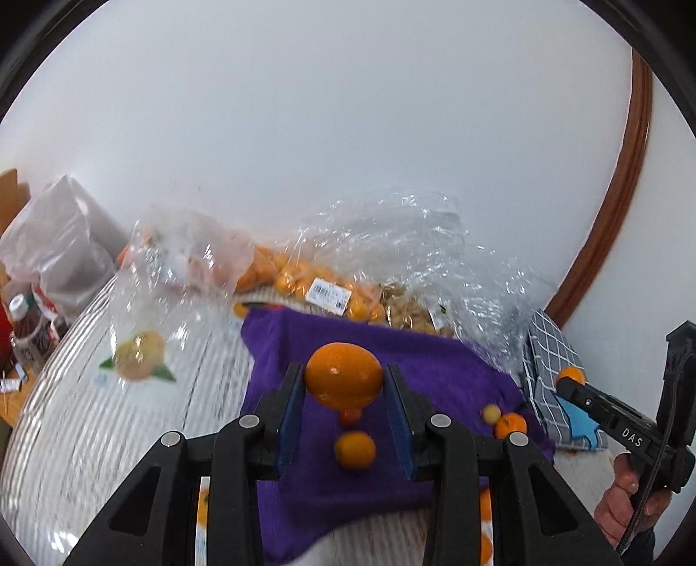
| the point at (266, 468) vs the point at (321, 279) farther | the point at (321, 279) |
| camera range to the point at (421, 139) | 35 centimeters |
| camera-to-point at (540, 387) distance | 34 centimeters |
| the point at (420, 281) camera depth | 41 centimeters |
| the point at (319, 240) observed depth | 39 centimeters |
